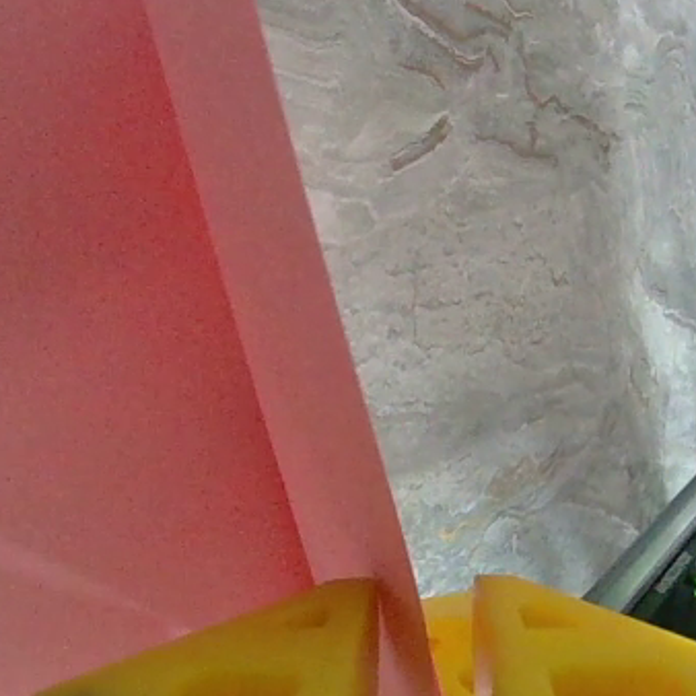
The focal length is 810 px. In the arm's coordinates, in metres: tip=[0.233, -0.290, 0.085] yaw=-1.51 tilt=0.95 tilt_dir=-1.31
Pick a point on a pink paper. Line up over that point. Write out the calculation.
Pink paper: at (56, 421)
Going straight down, the gripper lands at: (114, 479)
Offset right in the image ≈ -0.006 m
Offset up in the image ≈ 0.011 m
Image right, in the arm's axes = (cos(yaw), sin(yaw)) = (cos(-1.51), sin(-1.51)) = (0.061, -0.998)
Image up, in the arm's axes = (-sin(yaw), cos(yaw)) = (0.998, 0.061)
Move = offset right × image right + offset up × image up = -0.006 × (0.061, -0.998) + 0.011 × (0.998, 0.061) = (0.011, 0.007) m
Goal = tip + move = (0.233, -0.290) + (0.011, 0.007) = (0.244, -0.283) m
Distance to move = √(0.011² + 0.007²) = 0.013 m
Lined up to begin with (within 0.02 m)? 0.013 < 0.02, so yes
